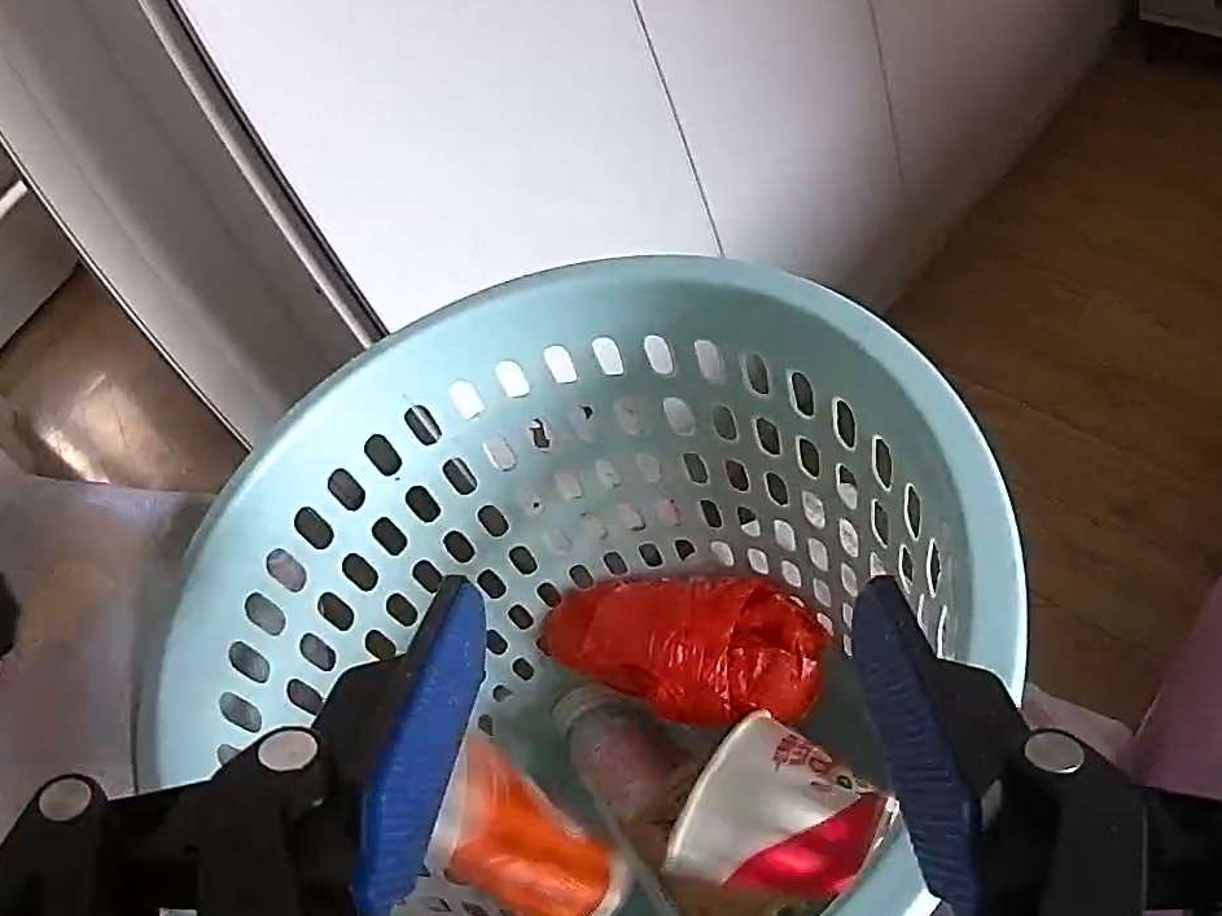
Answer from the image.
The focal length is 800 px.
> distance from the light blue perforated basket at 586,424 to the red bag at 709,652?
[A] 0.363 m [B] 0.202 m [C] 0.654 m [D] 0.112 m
D
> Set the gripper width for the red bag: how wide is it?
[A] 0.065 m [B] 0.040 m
A
